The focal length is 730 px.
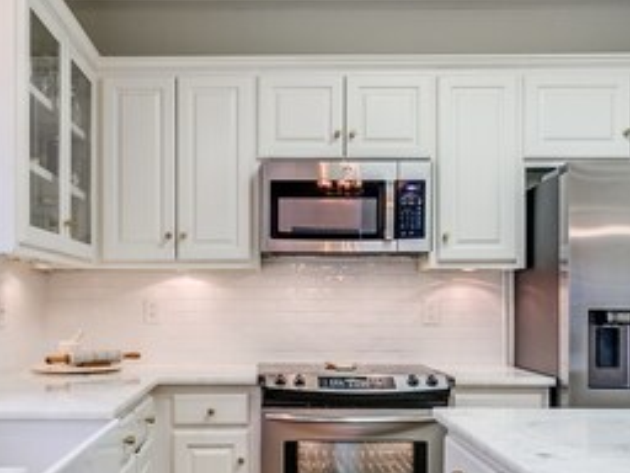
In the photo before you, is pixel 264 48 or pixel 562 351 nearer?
pixel 562 351

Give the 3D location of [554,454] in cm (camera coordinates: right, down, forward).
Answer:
(47, 44, 148)

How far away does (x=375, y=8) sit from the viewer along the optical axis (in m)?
3.84

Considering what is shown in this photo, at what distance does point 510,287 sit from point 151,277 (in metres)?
1.78

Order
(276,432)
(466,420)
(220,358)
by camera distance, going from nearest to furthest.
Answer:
1. (466,420)
2. (276,432)
3. (220,358)

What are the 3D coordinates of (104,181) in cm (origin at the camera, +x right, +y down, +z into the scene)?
(-97, -25, 332)

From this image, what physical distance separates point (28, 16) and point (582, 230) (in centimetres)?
221

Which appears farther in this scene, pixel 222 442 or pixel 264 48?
pixel 264 48

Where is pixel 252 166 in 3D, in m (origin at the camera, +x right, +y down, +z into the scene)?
(-0.30, -0.31, 3.37)

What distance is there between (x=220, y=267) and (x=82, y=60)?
1087 mm

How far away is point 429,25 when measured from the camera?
3.85m

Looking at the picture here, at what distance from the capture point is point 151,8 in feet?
12.4

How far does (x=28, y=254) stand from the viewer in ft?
7.92

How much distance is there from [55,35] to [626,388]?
260cm

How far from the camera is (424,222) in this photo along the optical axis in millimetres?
3311

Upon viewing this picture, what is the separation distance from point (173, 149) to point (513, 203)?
5.13 ft

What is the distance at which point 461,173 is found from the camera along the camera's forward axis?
343 centimetres

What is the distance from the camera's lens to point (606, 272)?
302cm

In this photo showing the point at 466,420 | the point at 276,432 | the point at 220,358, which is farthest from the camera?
the point at 220,358

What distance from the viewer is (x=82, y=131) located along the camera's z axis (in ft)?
10.2

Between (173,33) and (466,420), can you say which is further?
(173,33)

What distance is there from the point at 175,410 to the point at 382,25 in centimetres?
218

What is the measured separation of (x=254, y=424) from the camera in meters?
3.01
